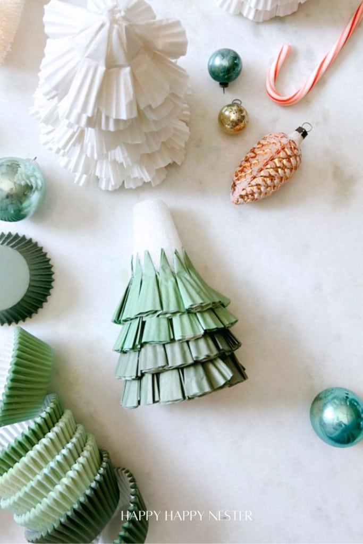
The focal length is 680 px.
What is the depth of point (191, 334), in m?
0.45
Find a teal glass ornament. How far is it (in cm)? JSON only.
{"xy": [225, 66], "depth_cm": 50.5}
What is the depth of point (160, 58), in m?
0.43
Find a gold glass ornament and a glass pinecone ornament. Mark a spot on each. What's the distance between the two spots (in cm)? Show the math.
Gold glass ornament: pixel (233, 117), depth ≈ 51.0 cm
Glass pinecone ornament: pixel (267, 166), depth ≈ 49.3 cm
Difference across the image ≈ 4.6 cm
Depth difference = 51.0 - 49.3 = 1.7 cm
Distance = √(difference across the image² + depth difference²) = √(4.6² + 1.7²) = 4.9 cm
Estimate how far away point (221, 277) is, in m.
0.52
